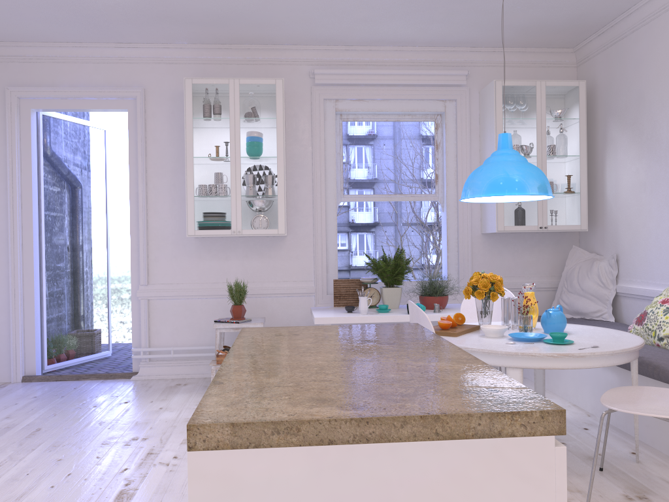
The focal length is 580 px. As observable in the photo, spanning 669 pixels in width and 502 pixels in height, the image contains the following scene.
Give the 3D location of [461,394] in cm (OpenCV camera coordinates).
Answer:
(25, 28, 113)

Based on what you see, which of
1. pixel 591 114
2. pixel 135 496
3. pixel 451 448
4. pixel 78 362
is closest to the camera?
pixel 451 448

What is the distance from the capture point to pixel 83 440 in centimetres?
346

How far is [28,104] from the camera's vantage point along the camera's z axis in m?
5.09

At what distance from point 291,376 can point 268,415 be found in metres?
0.30

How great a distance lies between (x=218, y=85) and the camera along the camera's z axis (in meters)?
4.78

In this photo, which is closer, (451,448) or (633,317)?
(451,448)

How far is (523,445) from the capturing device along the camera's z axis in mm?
1008

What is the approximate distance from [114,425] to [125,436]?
0.26 meters

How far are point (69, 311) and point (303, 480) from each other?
526cm

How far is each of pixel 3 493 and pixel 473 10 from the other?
4.34 meters

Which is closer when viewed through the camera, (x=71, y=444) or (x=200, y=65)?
(x=71, y=444)

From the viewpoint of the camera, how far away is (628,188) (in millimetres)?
4645

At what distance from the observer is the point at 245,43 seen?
16.7ft

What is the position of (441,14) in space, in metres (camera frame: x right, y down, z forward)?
(0.84, -1.84, 4.52)

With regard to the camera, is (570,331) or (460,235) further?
(460,235)

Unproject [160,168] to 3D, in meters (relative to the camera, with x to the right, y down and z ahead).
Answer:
(-1.54, -0.73, 5.13)

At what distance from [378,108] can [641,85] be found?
214 cm

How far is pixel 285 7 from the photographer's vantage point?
4341mm

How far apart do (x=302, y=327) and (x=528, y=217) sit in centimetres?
346

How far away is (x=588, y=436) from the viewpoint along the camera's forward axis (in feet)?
11.1

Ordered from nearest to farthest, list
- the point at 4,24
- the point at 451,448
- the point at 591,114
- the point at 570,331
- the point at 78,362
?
the point at 451,448 → the point at 570,331 → the point at 4,24 → the point at 591,114 → the point at 78,362

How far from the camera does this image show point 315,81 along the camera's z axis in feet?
16.9
